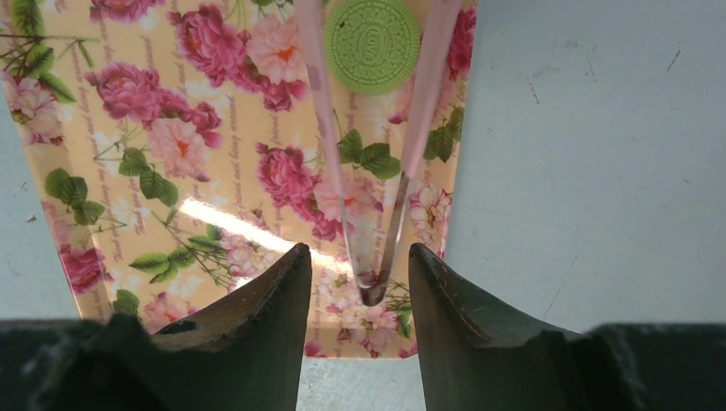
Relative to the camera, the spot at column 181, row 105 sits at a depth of 0.20 meters.
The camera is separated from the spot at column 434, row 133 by 0.21 meters.
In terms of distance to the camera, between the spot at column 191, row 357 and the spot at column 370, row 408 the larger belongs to the spot at column 370, row 408.
